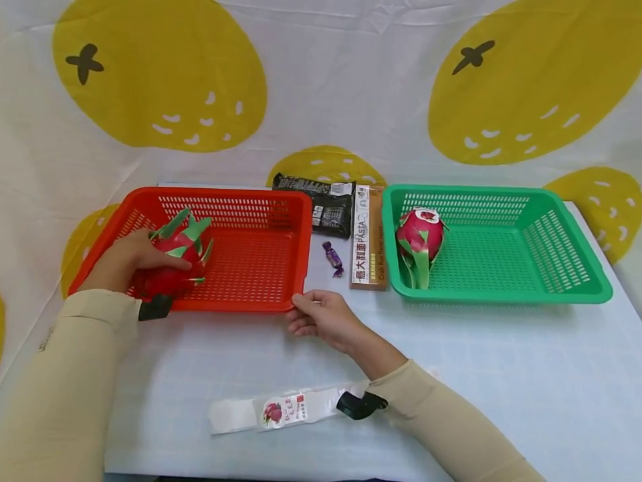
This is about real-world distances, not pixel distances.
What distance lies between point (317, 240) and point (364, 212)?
12.2 cm

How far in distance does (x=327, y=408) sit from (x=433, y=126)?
571 mm

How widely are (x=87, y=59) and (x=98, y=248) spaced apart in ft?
1.05

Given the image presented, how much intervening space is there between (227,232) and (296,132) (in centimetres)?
27.3

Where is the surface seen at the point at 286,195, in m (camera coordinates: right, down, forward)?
(-0.068, -0.102, 0.618)

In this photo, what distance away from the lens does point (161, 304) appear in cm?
42.9

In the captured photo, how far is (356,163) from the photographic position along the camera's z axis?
27.10 inches

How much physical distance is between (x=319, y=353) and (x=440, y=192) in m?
0.42

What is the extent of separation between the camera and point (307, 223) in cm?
55.3

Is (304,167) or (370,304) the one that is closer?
(370,304)

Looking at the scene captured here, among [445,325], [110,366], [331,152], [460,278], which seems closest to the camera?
[110,366]

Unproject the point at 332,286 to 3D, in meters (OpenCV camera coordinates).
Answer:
(0.022, 0.096, 0.587)

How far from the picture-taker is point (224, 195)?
0.62 meters

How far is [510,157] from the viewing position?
0.63 meters

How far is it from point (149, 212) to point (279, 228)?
25.3cm

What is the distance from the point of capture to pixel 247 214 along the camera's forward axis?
631 mm

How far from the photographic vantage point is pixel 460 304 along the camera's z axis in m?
0.56

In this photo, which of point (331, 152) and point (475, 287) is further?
point (331, 152)

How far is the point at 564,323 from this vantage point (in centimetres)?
54.2

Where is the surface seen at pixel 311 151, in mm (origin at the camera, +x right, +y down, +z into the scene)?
(-19, -216, 670)

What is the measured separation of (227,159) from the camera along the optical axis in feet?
2.32

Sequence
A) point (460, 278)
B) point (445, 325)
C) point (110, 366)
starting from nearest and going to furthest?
point (110, 366) < point (445, 325) < point (460, 278)

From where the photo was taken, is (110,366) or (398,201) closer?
(110,366)
